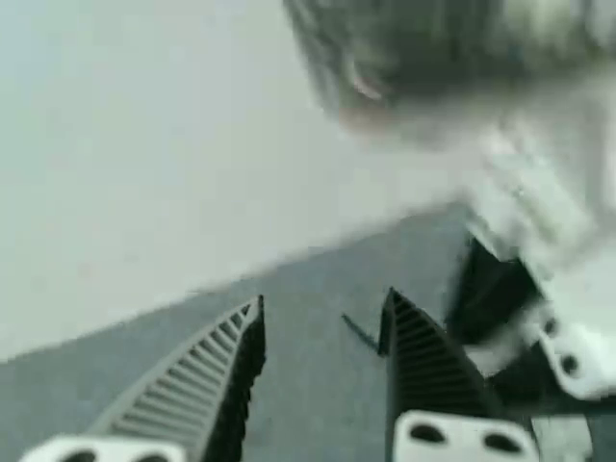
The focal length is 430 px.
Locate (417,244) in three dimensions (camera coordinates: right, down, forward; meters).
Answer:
(0.127, 0.015, 0.497)

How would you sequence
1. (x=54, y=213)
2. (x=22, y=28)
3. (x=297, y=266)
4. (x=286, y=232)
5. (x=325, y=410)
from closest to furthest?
(x=325, y=410) → (x=22, y=28) → (x=54, y=213) → (x=297, y=266) → (x=286, y=232)

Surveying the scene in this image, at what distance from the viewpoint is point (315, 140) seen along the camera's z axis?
20.76 inches

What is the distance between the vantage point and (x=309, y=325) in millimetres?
402

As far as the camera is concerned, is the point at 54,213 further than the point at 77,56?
Yes

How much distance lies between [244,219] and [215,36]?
20.1cm

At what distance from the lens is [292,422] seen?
0.31 metres

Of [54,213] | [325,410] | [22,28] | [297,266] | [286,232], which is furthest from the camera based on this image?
[286,232]

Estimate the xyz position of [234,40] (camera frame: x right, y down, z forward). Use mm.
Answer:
(-73, -195, 444)

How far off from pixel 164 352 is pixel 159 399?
0.34m

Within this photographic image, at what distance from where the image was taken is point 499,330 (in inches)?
6.36

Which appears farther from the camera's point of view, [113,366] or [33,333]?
[33,333]

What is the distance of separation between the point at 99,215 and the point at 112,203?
0.66 inches

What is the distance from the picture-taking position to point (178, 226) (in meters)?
0.48

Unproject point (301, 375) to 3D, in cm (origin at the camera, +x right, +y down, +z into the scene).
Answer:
(-0.4, 11.5, 34.7)

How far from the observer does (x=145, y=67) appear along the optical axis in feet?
1.36

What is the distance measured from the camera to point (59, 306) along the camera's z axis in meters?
0.45

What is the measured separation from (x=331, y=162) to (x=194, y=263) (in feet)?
0.69

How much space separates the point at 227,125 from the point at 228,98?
0.092ft

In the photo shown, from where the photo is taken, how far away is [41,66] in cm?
37.7

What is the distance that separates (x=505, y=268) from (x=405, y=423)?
0.295 ft

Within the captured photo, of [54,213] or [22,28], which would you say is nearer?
[22,28]

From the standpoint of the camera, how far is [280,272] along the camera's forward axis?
492mm
